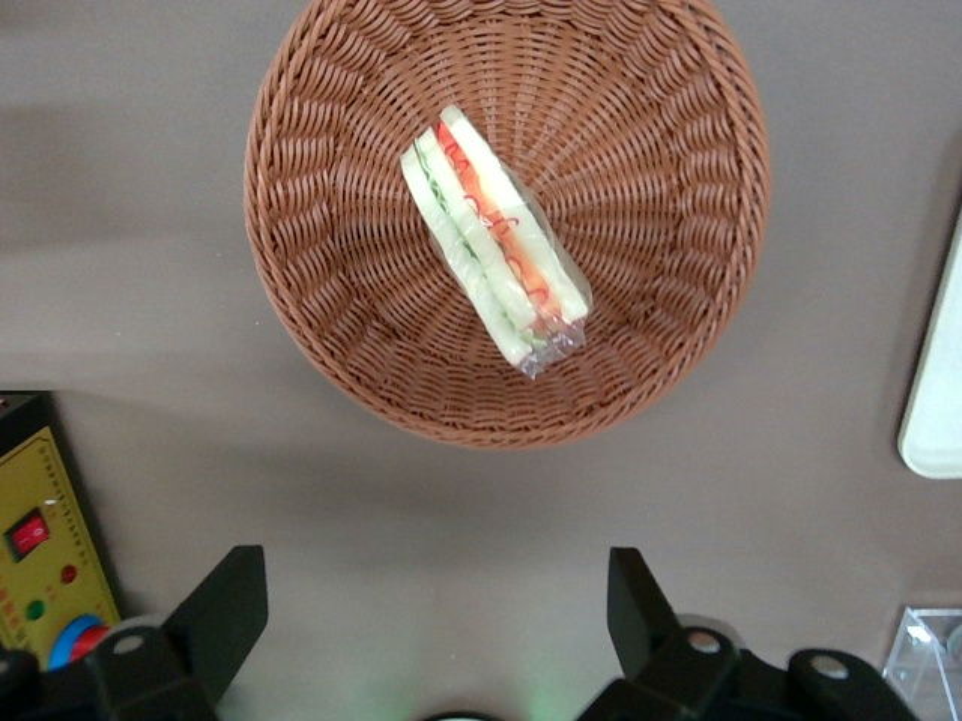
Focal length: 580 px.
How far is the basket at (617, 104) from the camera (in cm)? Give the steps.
Physical span ≈ 29.1 cm
Opposite edges: (247, 223), (764, 223)
Apparent span = 764 − 247 = 517 px
Depth = focal length × physical span / apparent span = 580 × 29.1 / 517 = 32.6 cm
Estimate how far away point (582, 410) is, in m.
0.382
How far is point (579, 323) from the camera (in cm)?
27.7
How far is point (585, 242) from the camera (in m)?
0.370
